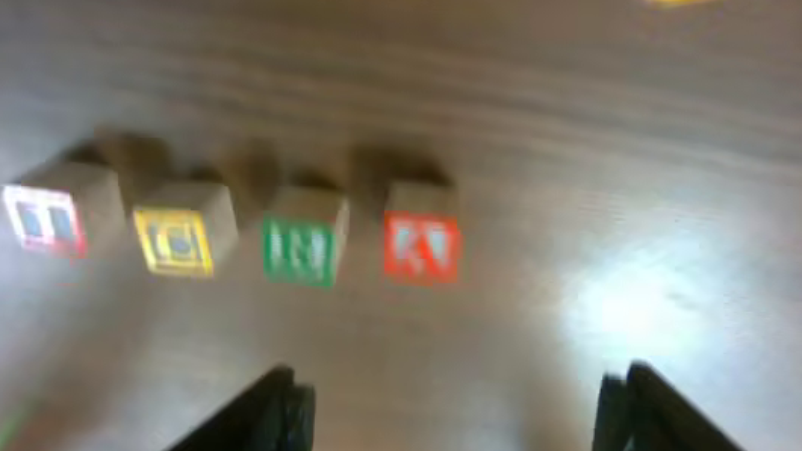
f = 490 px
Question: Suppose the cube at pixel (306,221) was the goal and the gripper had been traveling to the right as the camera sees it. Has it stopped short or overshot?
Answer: Overshot.

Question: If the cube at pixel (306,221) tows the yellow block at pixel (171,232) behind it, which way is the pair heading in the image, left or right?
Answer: Right.

